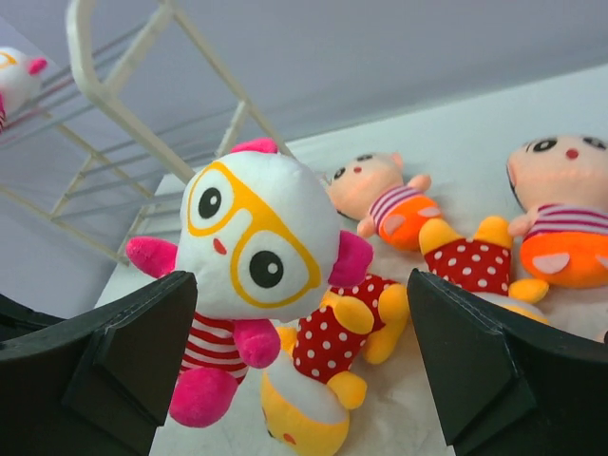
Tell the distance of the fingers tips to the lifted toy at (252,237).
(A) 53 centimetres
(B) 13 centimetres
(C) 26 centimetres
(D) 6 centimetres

(D)

